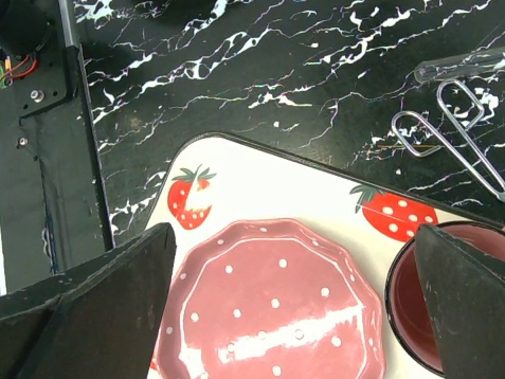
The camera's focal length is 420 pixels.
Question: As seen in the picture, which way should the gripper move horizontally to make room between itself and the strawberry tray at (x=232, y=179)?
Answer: right

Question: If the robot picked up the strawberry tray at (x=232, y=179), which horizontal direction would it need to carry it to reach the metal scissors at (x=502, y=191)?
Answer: right

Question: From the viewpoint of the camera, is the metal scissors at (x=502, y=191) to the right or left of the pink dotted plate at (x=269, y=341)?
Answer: right

